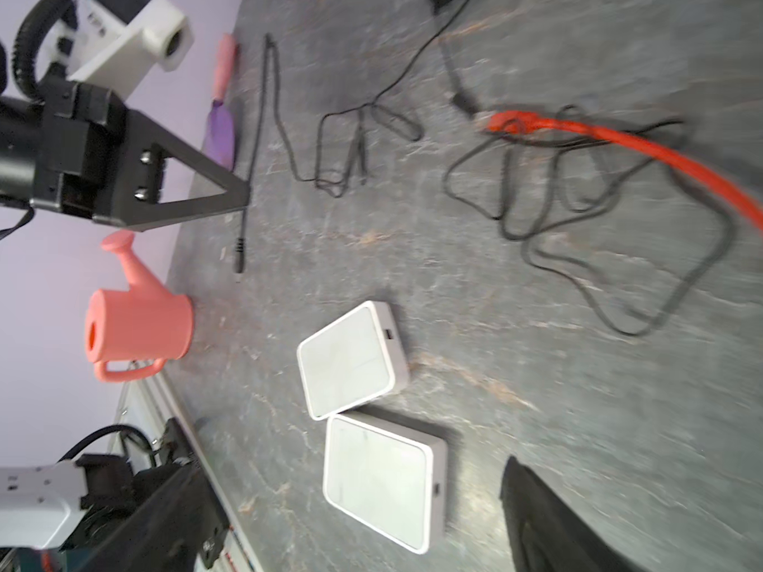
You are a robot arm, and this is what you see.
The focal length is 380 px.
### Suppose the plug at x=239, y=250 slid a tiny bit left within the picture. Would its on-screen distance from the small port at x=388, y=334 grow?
Yes.

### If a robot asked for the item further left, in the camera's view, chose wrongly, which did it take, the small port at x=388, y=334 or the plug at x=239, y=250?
The small port.

